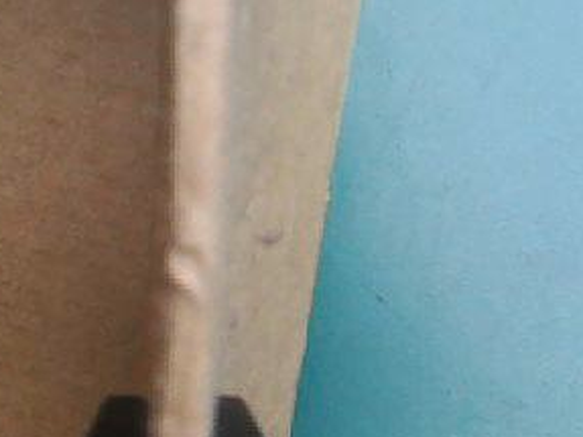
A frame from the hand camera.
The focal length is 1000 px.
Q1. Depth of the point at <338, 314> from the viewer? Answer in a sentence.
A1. The point at <338, 314> has a depth from the camera of 30.1cm.

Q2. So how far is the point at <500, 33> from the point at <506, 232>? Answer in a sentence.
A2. The estimated distance from the point at <506, 232> to the point at <500, 33> is 5.9cm.

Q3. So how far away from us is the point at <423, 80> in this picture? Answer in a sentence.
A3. The camera is separated from the point at <423, 80> by 30.6cm.

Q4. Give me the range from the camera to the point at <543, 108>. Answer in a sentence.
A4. The point at <543, 108> is at a depth of 30.4cm.

